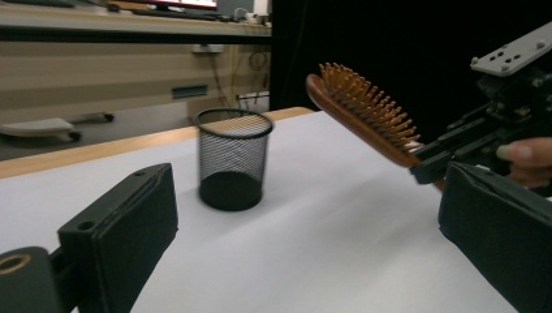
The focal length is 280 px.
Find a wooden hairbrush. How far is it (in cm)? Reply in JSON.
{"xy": [353, 101], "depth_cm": 25.0}
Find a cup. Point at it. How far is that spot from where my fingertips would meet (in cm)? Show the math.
Where the fingertips would meet: at (302, 172), depth ≈ 11.2 cm
Cup: at (242, 179), depth ≈ 31.0 cm
Ahead = object depth − fingertip depth = 31.0 − 11.2 = 19.8 cm
Right of the fingertips ≈ -4.6 cm
Down from the fingertips ≈ 1.9 cm
Total distance = √(ahead² + right² + down²) = √(19.8² + (-4.6)² + 1.9²) = 20.4 cm
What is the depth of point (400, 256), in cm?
28.9
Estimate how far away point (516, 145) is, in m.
0.237
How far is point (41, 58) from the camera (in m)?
1.099
